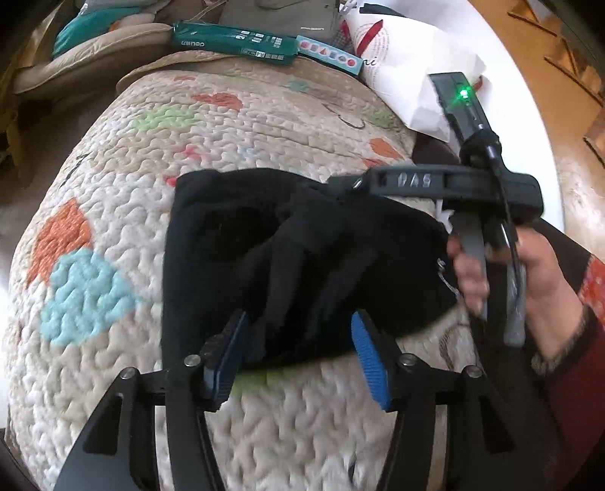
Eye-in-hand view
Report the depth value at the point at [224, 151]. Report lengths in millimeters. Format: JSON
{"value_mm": 265}
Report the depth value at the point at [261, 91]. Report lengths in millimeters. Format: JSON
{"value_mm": 389}
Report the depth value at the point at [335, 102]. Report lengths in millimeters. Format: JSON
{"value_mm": 524}
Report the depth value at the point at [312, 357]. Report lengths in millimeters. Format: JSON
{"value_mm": 173}
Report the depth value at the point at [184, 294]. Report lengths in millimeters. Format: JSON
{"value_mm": 136}
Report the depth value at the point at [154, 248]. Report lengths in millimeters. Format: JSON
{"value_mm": 166}
